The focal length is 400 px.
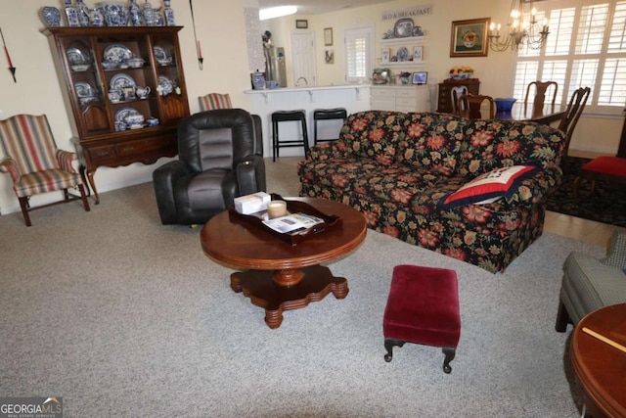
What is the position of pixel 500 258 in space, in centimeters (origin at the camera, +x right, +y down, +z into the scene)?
(125, 33, 266)

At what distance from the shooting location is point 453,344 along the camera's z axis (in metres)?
1.80

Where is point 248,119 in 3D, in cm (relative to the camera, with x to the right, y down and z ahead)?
(-66, -92, 411)

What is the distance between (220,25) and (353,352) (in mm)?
5113

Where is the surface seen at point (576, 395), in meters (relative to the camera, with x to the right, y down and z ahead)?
(1.15, 0.82, 1.73)

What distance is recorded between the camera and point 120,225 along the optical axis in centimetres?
395

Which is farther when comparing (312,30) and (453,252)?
(312,30)

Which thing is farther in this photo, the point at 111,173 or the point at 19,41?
the point at 111,173

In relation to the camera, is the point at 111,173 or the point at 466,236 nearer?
the point at 466,236

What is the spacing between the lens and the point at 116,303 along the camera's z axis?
8.69ft

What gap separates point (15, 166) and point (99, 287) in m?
2.08

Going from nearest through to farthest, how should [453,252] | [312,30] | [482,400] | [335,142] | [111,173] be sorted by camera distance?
[482,400], [453,252], [335,142], [111,173], [312,30]

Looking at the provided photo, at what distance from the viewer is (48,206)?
4449 mm

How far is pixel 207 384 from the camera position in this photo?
1928 mm

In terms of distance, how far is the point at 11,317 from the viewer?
8.39ft

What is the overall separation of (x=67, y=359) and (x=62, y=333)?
0.30 metres

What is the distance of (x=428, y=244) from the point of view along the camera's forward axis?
10.0ft

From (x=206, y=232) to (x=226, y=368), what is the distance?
78 cm

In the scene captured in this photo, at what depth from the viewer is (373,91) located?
8.23m

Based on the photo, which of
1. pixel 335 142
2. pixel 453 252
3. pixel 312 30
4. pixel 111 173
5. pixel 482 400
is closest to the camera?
pixel 482 400

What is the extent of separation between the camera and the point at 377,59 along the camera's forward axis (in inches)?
336

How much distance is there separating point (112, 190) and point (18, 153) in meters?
1.12

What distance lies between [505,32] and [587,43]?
126 centimetres
